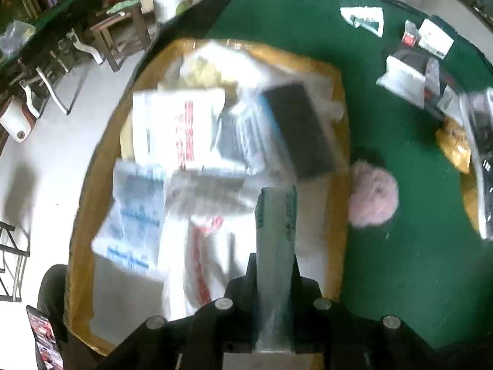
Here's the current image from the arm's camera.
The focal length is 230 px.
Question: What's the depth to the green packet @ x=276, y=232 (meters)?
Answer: approx. 0.103 meters

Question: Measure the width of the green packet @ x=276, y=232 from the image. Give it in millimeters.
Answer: approx. 16 millimeters

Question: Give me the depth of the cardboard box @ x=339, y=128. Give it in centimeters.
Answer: approx. 18.0 centimeters

